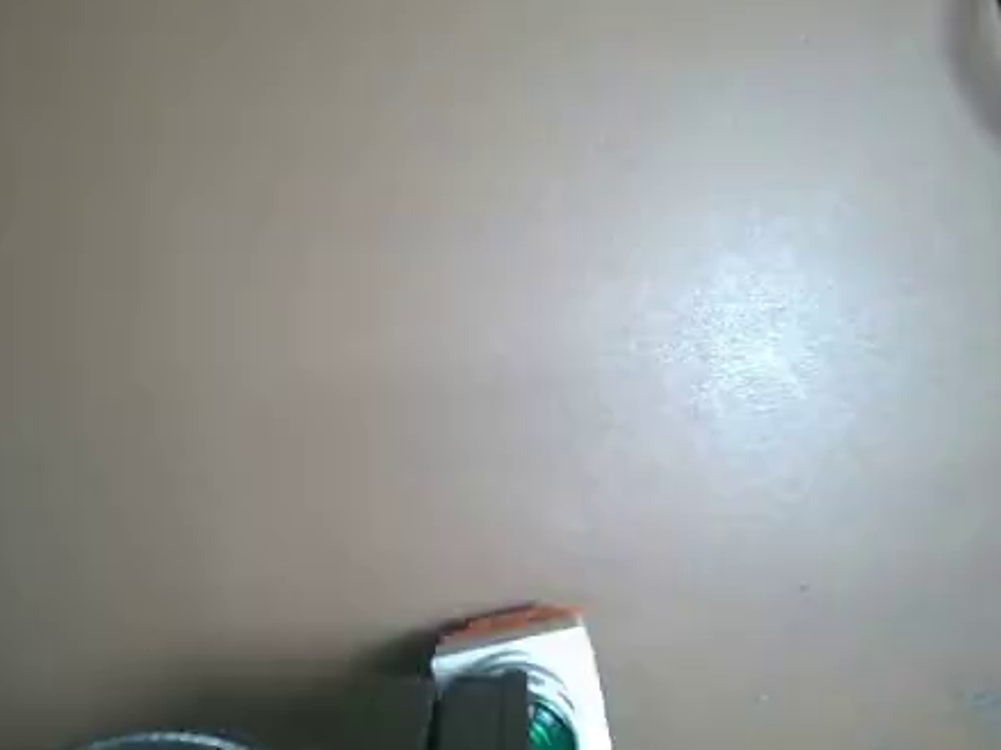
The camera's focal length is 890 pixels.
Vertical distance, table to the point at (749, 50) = 0.0 centimeters
